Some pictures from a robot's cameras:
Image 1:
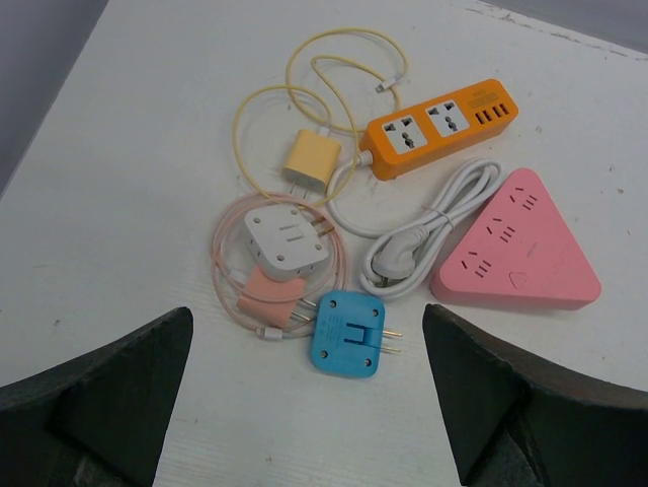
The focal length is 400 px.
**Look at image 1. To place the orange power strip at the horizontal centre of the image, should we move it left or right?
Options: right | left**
left

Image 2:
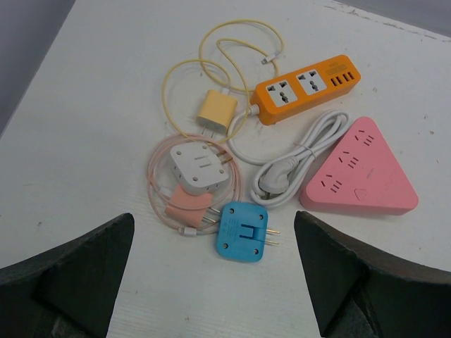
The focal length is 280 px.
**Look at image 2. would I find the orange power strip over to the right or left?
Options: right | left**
right

